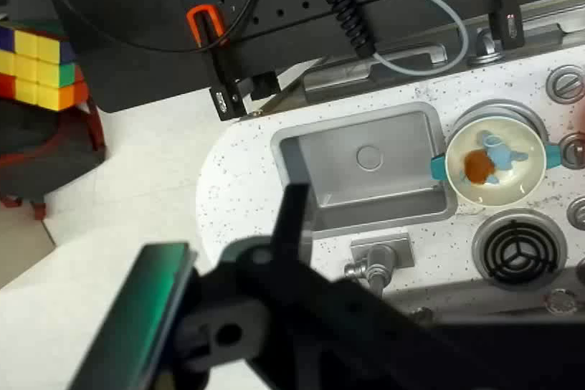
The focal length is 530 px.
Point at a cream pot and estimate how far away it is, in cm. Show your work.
Position in the image: (518, 183)
Opposite edges: (454, 132), (535, 189)
Apparent size = sqrt((535 - 454)**2 + (189 - 132)**2) = 99 px
True size ~ 12.6 cm
Distance from the camera = focal length * true size / apparent size = 530 * 12.6 / 99 = 67.5 cm
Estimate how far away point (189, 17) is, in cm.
51.6
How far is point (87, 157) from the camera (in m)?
1.580
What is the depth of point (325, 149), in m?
0.856
